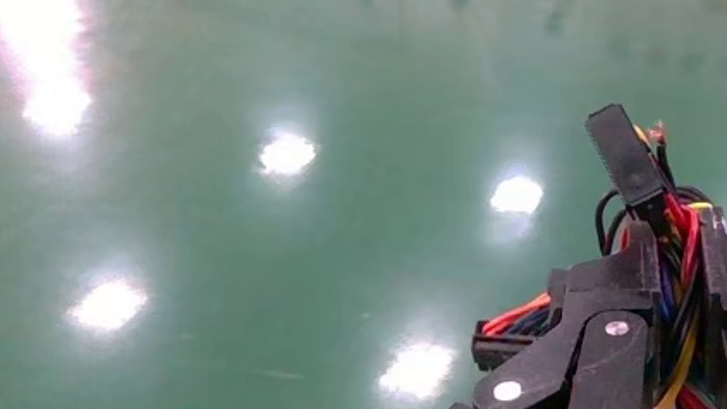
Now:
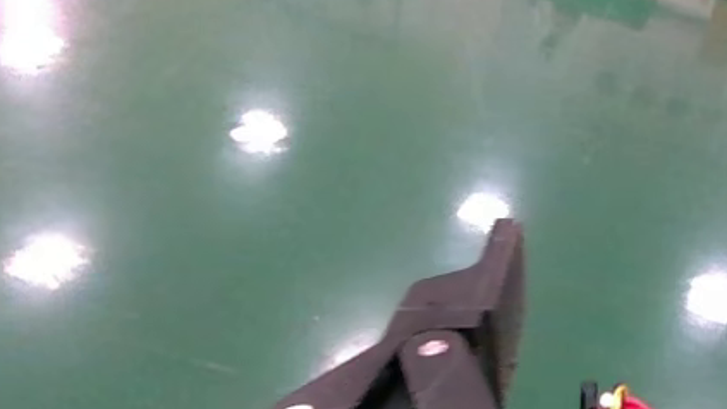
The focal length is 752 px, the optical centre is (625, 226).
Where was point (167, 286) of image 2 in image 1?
[220, 305]
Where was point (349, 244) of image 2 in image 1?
[388, 241]
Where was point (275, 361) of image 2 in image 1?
[335, 361]
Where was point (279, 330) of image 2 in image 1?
[333, 332]
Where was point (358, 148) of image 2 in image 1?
[381, 146]
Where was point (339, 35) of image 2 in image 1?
[346, 39]
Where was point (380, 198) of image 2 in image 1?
[411, 191]
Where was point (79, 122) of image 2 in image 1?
[111, 161]
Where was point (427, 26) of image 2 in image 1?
[430, 17]
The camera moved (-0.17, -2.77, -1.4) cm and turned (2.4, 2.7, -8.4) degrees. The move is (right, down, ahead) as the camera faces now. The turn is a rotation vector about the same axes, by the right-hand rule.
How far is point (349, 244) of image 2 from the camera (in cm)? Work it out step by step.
Match in image 1: (388, 241)
Lens distortion: small
Corrected for the turn = (388, 241) rotated by (-2.4, -2.7, 8.4) degrees = (346, 235)
Parallax in y = 235 − 244 = -9 px, too small to triangulate
Depth by eye ≈ 203.8 cm
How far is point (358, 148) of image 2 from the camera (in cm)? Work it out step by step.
Match in image 1: (381, 146)
Lens distortion: small
Corrected for the turn = (381, 146) rotated by (-2.4, -2.7, 8.4) degrees = (355, 139)
Parallax in y = 139 − 148 = -9 px, too small to triangulate
Depth by eye ≈ 243.8 cm
